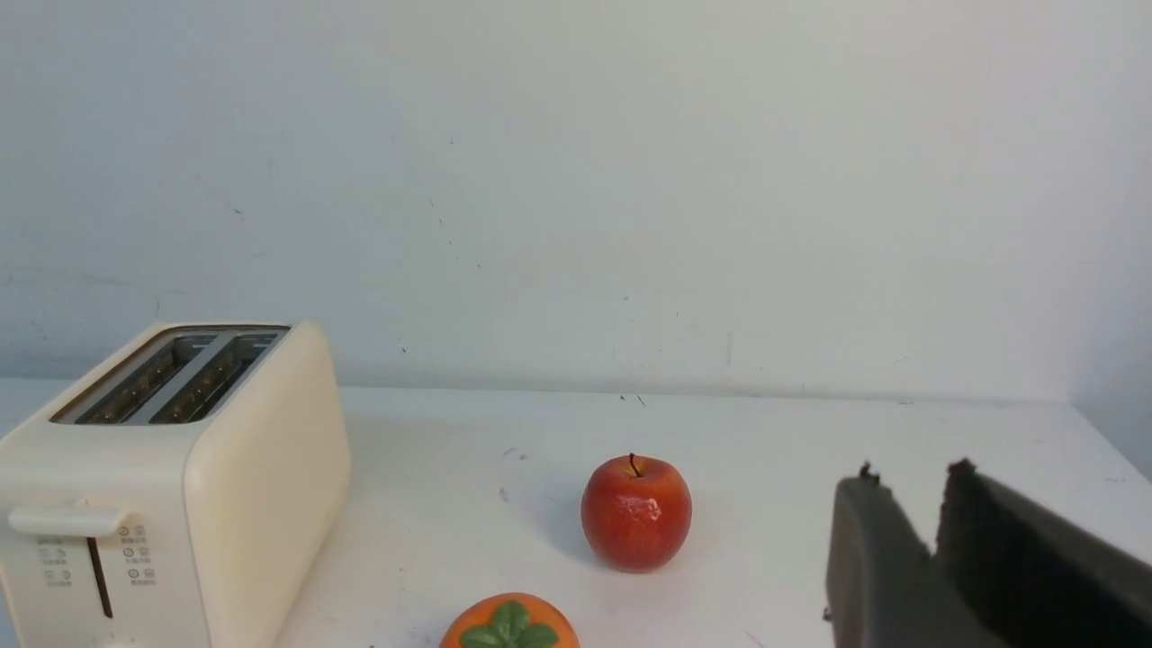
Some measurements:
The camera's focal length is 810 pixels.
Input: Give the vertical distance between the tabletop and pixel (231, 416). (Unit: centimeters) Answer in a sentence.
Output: Measured up from the tabletop, pixel (231, 416) is at 17.4 centimeters.
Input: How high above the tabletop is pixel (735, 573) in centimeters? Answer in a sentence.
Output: Pixel (735, 573) is 0.0 centimeters above the tabletop.
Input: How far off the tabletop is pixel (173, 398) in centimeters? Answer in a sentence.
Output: Pixel (173, 398) is 17.3 centimeters above the tabletop.
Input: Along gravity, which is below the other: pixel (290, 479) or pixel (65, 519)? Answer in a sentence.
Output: The one that's lower is pixel (290, 479).
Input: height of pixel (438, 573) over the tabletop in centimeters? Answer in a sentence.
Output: Measured up from the tabletop, pixel (438, 573) is at 0.0 centimeters.
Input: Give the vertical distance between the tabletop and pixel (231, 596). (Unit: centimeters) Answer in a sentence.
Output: Relative to the tabletop, the height of pixel (231, 596) is 8.9 centimeters.
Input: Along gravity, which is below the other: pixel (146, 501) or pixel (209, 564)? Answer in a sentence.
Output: Of pixel (146, 501) and pixel (209, 564), pixel (209, 564) is lower.
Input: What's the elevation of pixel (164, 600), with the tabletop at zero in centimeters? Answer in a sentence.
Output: Relative to the tabletop, the height of pixel (164, 600) is 9.7 centimeters.
